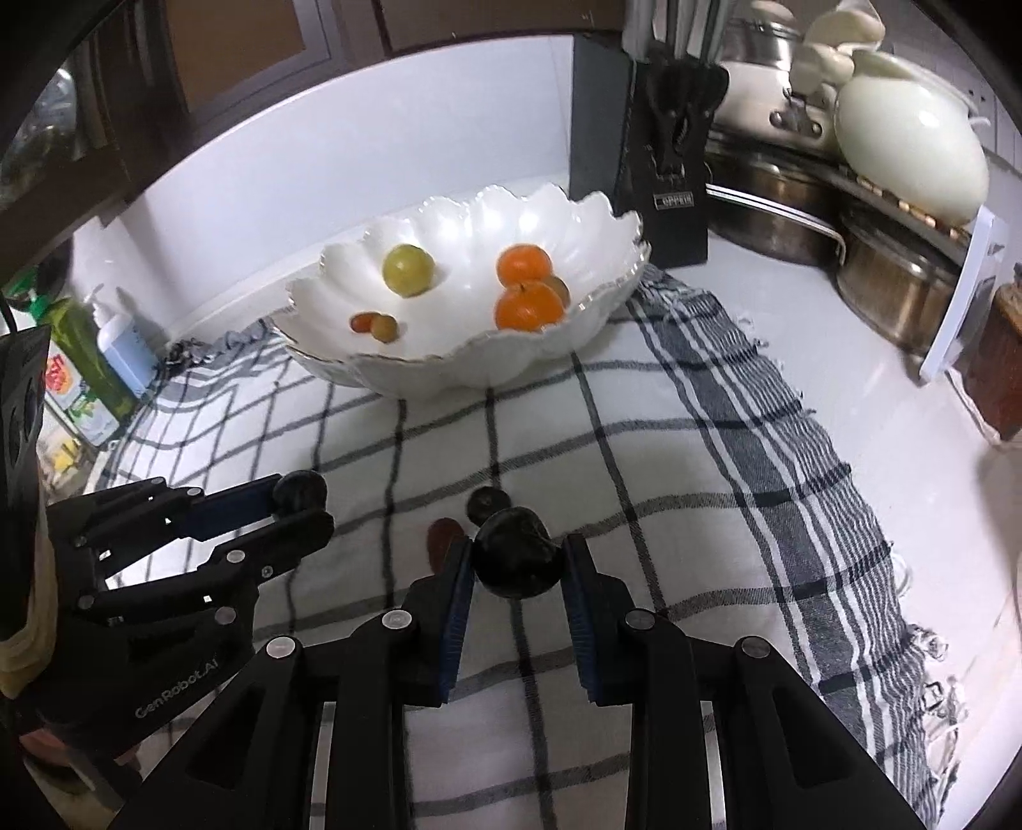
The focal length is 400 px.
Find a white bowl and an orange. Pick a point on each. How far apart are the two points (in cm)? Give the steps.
White bowl: at (583, 226), depth ≈ 30.3 cm
Orange: at (527, 306), depth ≈ 23.9 cm
Difference in the image plane ≈ 11.3 cm
Depth difference = 30.3 - 23.9 = 6.4 cm
Total distance = √(difference in the image plane² + depth difference²) = √(11.3² + 6.4²) = 13.0 cm
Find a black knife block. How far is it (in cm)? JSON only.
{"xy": [615, 136], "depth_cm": 23.9}
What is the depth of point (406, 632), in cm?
7.4
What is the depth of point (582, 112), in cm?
26.5
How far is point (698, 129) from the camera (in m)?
0.22
